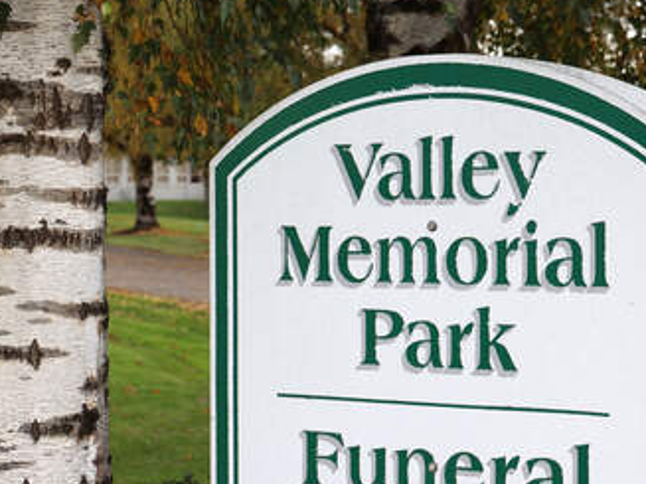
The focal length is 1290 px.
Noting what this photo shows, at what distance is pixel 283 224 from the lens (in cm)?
277

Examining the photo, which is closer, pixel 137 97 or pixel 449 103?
pixel 449 103

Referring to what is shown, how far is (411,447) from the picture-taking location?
2.62 metres

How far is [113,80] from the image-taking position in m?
4.78

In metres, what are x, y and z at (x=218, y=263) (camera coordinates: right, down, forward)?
(-0.23, 0.05, 2.86)

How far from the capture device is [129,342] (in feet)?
53.9

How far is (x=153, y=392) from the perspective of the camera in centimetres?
1313

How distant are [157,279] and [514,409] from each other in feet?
72.2

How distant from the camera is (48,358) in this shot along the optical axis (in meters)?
4.32

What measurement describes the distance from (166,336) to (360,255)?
47.8 ft

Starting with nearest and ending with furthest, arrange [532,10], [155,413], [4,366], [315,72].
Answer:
[4,366] < [532,10] < [155,413] < [315,72]

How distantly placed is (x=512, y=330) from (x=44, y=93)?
234 centimetres

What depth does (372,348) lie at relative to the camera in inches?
105

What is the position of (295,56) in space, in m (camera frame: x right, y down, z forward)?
(-0.12, -0.76, 5.31)

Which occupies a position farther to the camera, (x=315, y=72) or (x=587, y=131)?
(x=315, y=72)

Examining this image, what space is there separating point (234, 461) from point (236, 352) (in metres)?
0.24

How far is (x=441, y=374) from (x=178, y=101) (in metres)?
2.52

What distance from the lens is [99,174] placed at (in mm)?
4568

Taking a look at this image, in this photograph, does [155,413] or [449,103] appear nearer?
[449,103]

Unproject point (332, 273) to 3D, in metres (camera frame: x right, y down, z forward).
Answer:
(0.02, 0.07, 2.71)

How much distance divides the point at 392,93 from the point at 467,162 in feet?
0.71

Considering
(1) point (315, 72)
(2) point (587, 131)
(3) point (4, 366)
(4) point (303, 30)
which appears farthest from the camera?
(1) point (315, 72)

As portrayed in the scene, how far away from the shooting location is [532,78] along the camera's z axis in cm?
258
